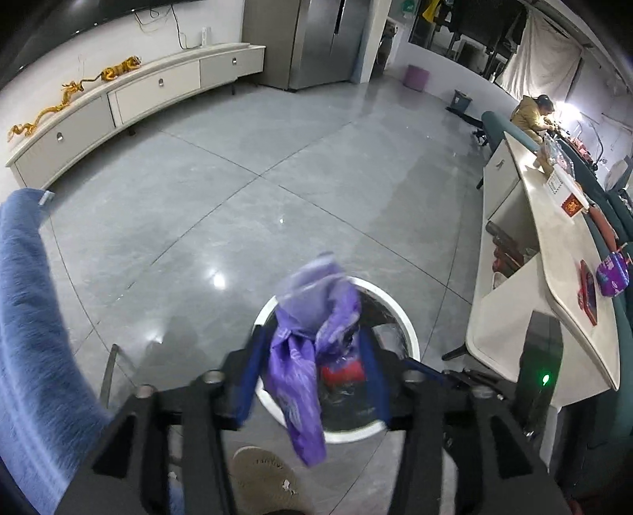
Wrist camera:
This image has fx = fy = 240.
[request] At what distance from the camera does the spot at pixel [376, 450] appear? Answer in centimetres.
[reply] 44.8
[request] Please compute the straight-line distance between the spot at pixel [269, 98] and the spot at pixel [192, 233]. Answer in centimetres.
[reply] 128.4
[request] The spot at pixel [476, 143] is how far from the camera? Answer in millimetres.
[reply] 1761
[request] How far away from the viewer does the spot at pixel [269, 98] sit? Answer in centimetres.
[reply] 138.9
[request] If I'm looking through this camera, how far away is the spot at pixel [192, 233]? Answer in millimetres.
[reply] 700
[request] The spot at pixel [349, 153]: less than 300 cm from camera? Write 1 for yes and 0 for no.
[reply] 1
